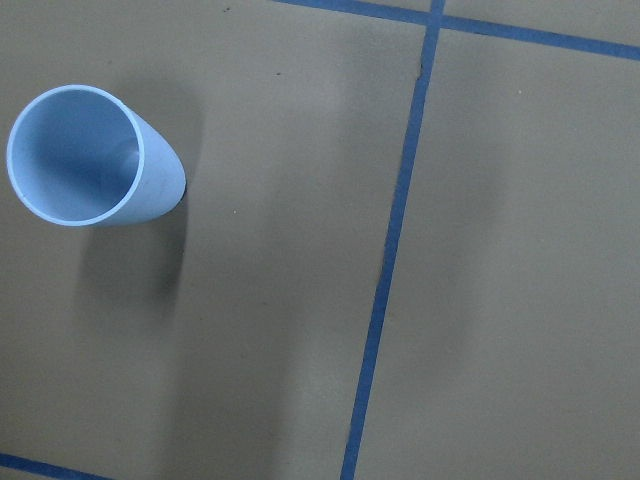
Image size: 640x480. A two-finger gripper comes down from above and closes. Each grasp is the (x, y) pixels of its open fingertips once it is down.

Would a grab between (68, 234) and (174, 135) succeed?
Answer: Yes

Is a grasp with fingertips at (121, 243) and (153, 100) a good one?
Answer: Yes

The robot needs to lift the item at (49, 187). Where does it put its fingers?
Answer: [[78, 234], [123, 95]]

